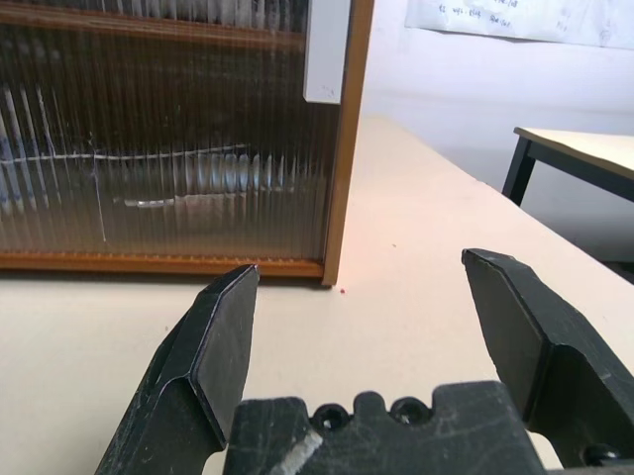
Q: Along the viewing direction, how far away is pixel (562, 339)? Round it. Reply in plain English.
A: Somewhere near 7 cm.
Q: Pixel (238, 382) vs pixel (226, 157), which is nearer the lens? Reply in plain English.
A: Pixel (238, 382) is closer to the camera.
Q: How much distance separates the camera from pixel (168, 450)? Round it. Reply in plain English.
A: It's roughly 6 cm from the lens.
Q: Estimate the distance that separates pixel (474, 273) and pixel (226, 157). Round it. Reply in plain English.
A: That's roughly 16 cm.
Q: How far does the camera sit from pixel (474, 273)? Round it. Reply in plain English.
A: Depth: 10 cm.
